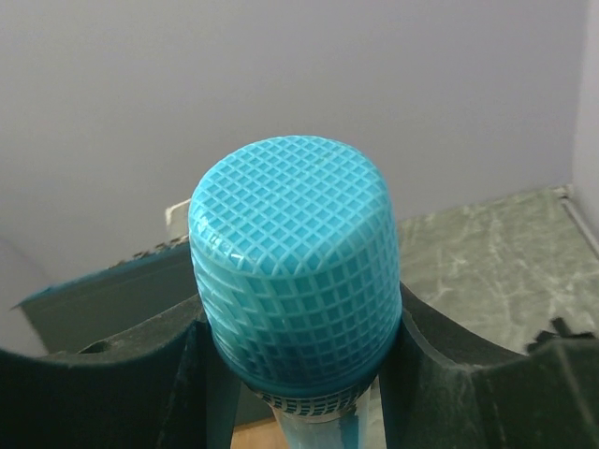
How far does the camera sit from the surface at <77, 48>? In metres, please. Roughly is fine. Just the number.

0.65

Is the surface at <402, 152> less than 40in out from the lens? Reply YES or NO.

YES

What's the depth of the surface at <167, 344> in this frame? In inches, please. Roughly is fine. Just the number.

3

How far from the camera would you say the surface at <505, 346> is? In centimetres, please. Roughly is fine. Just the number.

58

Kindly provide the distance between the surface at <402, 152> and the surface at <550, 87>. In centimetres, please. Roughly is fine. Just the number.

26

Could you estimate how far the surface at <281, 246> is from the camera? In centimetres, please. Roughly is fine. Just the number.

6

